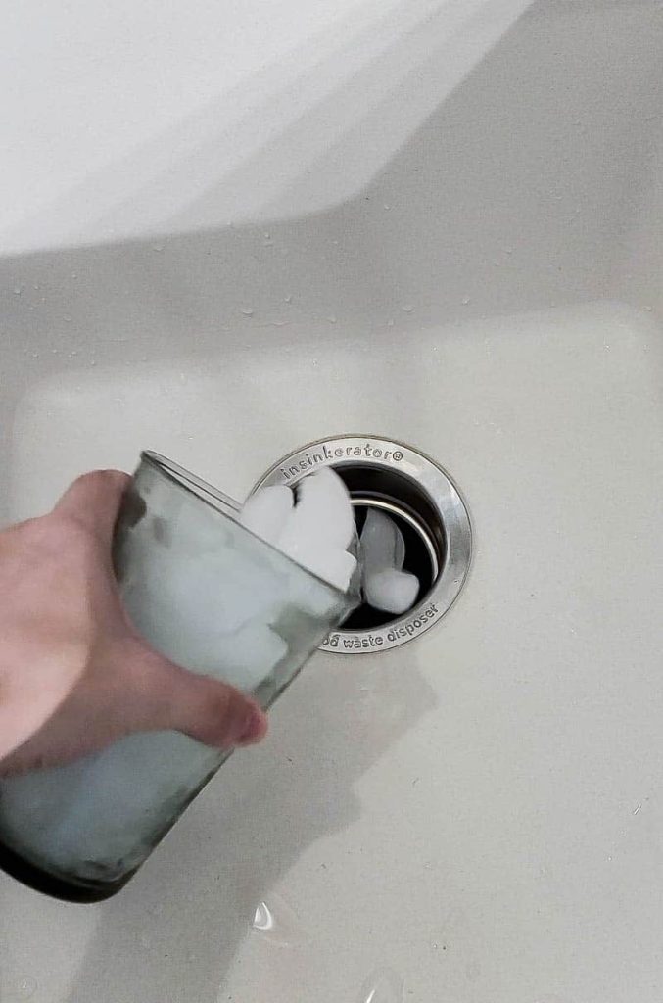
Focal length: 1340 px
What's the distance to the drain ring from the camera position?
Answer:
about 69 cm
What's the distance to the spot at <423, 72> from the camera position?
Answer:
about 57 cm
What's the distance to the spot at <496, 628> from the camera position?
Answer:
about 63 cm
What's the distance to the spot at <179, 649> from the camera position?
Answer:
about 47 cm
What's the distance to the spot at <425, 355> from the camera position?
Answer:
about 68 cm
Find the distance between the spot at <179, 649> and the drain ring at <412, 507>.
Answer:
about 25 cm
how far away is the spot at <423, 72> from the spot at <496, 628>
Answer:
about 25 cm
